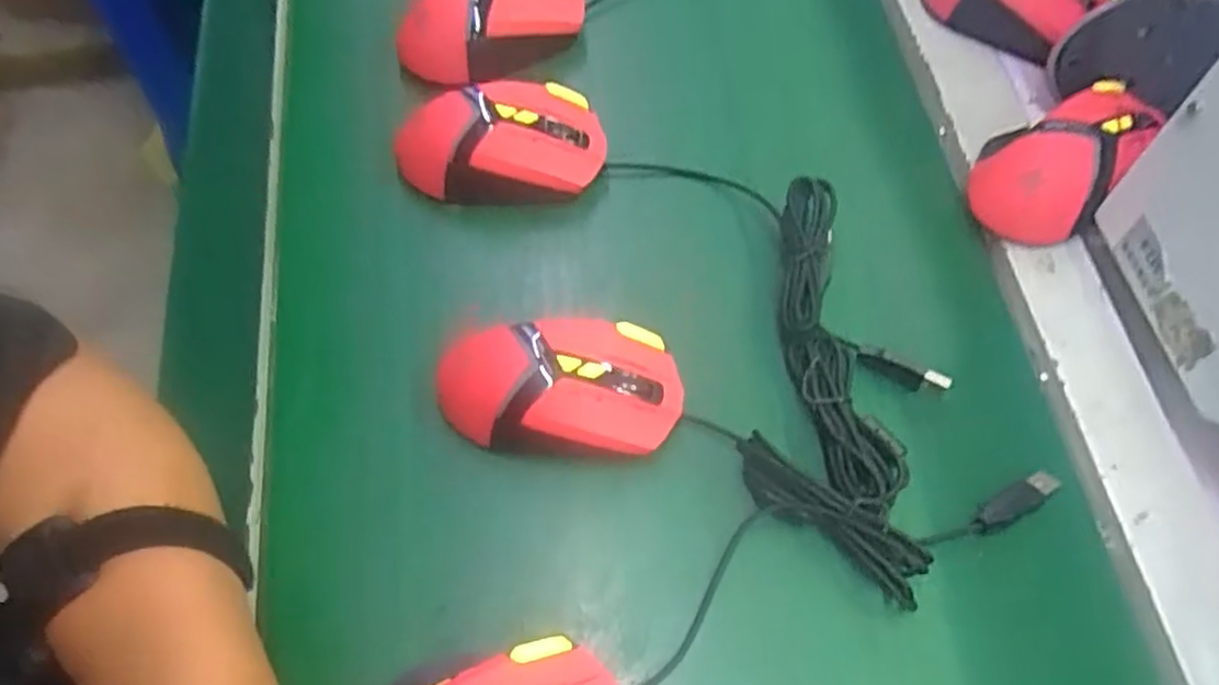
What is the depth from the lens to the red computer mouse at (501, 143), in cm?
44.4
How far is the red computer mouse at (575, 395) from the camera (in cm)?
38.6
